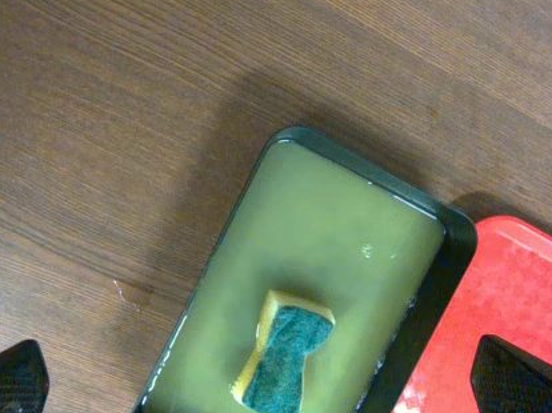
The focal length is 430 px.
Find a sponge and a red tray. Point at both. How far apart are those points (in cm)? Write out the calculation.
Sponge: at (295, 323), depth ≈ 33.5 cm
Red tray: at (538, 296), depth ≈ 39.6 cm
Difference across the image ≈ 22.9 cm
Depth difference = 39.6 - 33.5 = 6.1 cm
Straight-line distance = √(difference across the image² + depth difference²) = √(22.9² + 6.1²) = 23.7 cm
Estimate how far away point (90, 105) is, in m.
0.319
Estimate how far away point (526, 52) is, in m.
0.371
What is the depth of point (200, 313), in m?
0.345
